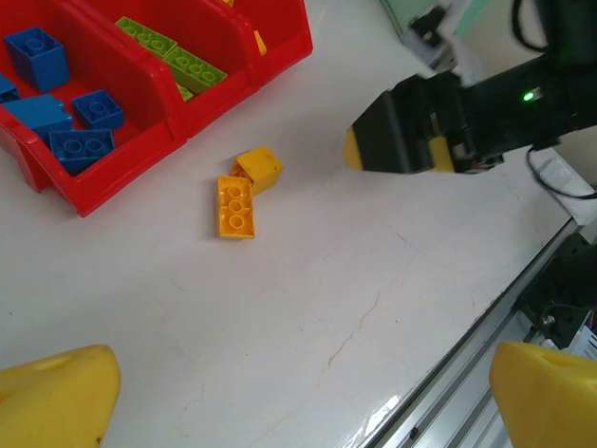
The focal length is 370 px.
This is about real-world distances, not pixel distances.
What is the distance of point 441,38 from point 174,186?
26.0 cm

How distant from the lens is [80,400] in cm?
8.0

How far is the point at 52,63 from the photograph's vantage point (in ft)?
1.102

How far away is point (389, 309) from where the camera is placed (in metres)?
0.368

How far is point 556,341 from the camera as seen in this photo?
16.39 inches

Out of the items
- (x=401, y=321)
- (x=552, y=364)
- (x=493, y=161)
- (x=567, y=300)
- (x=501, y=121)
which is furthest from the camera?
(x=567, y=300)

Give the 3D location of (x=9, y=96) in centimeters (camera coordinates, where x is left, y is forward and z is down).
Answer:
(24.2, 30.9, -10.7)

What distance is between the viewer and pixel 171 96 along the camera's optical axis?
1.043ft

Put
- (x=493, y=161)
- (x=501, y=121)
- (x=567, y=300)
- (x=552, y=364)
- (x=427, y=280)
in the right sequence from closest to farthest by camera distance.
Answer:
(x=552, y=364) < (x=501, y=121) < (x=493, y=161) < (x=427, y=280) < (x=567, y=300)

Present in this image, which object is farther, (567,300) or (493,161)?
(567,300)

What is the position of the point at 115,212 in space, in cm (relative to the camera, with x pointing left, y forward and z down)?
(15.7, 31.8, -1.0)

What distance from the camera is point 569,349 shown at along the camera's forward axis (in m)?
0.429

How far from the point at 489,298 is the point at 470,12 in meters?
0.458

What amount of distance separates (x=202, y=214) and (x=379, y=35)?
18.78 inches

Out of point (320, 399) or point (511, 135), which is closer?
point (511, 135)

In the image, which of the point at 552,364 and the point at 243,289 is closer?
the point at 552,364

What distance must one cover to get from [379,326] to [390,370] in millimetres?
40

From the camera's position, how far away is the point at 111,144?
12.78 inches

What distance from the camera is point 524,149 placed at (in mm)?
614

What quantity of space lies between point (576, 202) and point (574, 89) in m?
0.451

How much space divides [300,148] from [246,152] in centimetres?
6.8

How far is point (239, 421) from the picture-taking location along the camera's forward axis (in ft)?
0.897

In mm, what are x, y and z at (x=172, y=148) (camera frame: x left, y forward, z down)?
(111, 328, -66)
